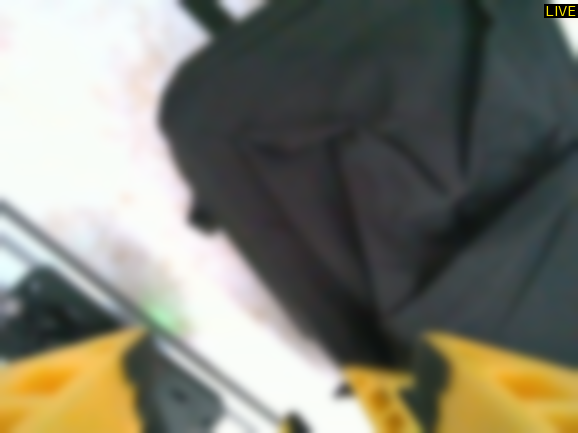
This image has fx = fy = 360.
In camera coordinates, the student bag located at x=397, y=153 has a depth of 209 millimeters.
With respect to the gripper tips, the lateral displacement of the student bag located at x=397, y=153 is 66 millimeters to the right.
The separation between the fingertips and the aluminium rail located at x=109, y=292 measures 248 millimeters.
